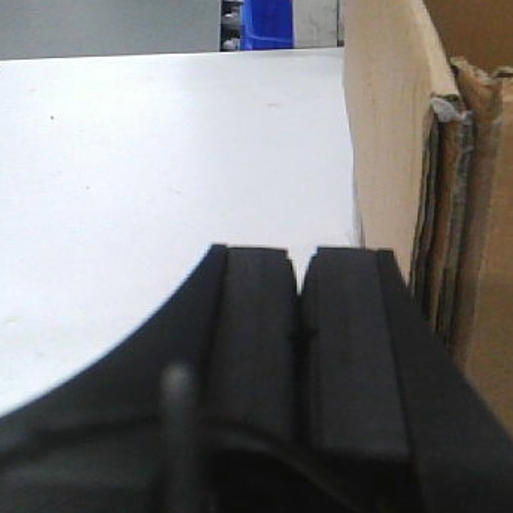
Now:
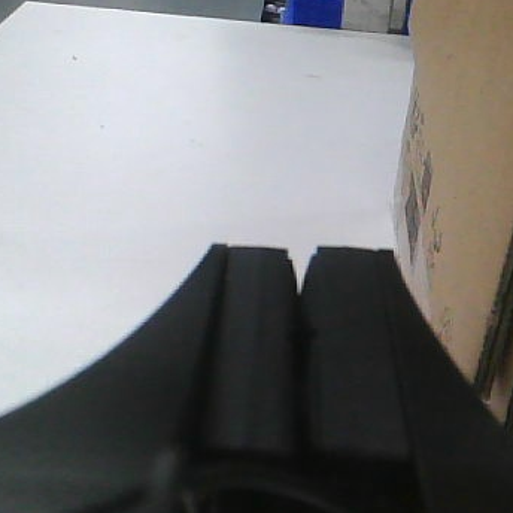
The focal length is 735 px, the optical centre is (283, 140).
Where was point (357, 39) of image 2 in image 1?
[309, 58]
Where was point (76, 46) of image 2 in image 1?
[52, 104]
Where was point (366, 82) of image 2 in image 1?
[321, 104]
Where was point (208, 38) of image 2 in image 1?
[172, 76]
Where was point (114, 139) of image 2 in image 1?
[101, 198]
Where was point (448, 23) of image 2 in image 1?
[363, 129]
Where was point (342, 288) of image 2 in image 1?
on the gripper
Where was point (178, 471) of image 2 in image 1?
on the gripper
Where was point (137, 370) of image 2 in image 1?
on the gripper
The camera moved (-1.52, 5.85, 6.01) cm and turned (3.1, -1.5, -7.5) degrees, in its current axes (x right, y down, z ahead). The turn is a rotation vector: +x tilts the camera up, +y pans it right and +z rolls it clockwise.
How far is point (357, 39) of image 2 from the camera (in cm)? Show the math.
In image 1: (309, 58)
Lens distortion: small
Corrected for the turn = (309, 58) rotated by (-3.1, 1.5, 7.5) degrees = (336, 103)
Disparity in y = 103 - 39 = 64 px
Pixels from centre = 103 - 140 = -37 px
Depth = (focal length * move down - pixels from centre * move ahead) / disparity = (735 * 5.85 - (-37) * 6.01) / 64 = (4299.75 - (-222.37)) / 64 = 4522.12 / 64 = 70.7 cm
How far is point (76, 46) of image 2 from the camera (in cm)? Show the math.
In image 1: (52, 104)
Lens distortion: small
Corrected for the turn = (52, 104) rotated by (-3.1, 1.5, 7.5) degrees = (77, 116)
Disparity in y = 116 - 46 = 70 px
Pixels from centre = 116 - 140 = -24 px
Depth = (focal length * move down - pixels from centre * move ahead) / disparity = (735 * 5.85 - (-24) * 6.01) / 70 = (4299.75 - (-144.24)) / 70 = 4443.99 / 70 = 63.5 cm
